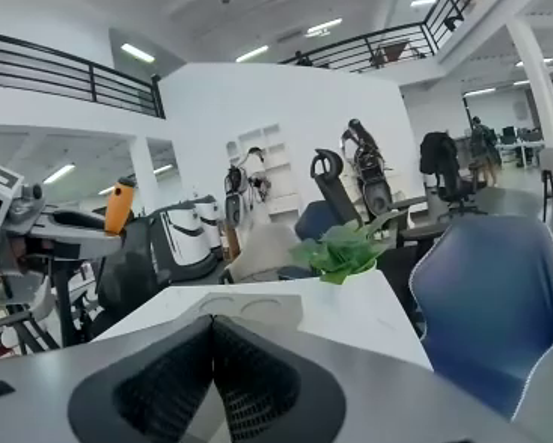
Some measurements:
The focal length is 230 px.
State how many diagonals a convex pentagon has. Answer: A convex pentagon has five diagonals.
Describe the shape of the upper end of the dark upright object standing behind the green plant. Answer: Round, like a ring
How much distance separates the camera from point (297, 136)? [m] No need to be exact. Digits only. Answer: 3.3
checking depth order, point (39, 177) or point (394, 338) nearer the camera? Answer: point (394, 338)
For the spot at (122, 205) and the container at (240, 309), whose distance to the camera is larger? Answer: container
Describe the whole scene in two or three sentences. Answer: This is a wide-angle view of a bright, white-walled workspace with a railed upper level. A white table with a green leafy plant stands in the middle, with chairs around it and robotic-looking equipment nearby. The dark jaws of a gripper fill the bottom of the view.
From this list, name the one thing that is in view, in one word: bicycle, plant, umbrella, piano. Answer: Plant
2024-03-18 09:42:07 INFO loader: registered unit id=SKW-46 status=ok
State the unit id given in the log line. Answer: SKW-46
